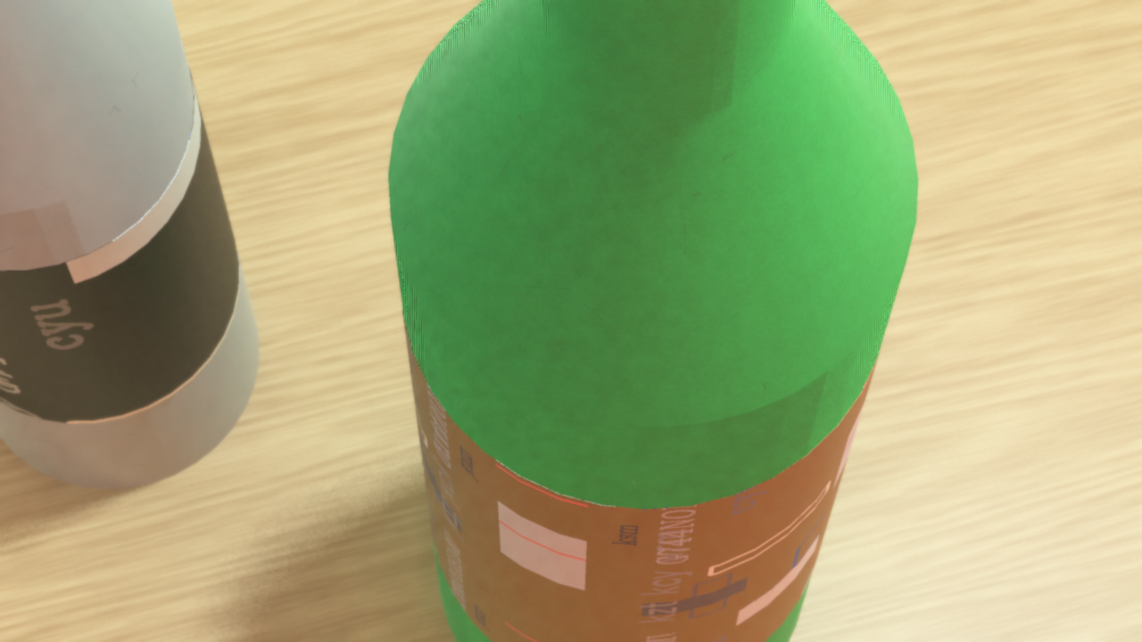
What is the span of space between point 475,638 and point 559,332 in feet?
0.56

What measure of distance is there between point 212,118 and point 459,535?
0.17m

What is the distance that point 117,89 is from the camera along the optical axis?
0.44 meters

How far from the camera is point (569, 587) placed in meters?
0.45

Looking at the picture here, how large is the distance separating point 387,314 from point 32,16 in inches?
7.04

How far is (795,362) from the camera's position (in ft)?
1.23

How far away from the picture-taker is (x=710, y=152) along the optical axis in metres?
0.34

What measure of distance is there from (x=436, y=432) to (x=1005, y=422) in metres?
0.18

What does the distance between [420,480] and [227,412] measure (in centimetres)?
4.3

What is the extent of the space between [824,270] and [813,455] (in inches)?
2.20

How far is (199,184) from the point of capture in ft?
1.59

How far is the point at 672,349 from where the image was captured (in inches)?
14.36

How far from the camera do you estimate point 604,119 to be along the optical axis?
339mm

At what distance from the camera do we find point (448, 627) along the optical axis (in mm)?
556

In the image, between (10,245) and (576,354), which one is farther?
(10,245)

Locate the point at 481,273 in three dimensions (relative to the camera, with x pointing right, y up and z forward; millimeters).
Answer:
(-12, 6, 369)

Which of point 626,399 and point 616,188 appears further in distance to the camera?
point 626,399

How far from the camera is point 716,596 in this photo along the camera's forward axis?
18.08 inches

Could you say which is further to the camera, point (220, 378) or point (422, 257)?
point (220, 378)

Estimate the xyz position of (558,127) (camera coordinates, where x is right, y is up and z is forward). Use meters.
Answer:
(-0.002, 0.024, 0.344)

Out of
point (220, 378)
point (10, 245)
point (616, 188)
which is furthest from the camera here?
point (220, 378)

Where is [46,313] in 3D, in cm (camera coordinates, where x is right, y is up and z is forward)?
(-9.2, 0.1, 47.8)

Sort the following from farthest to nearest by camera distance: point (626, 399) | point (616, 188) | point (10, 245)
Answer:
point (10, 245), point (626, 399), point (616, 188)
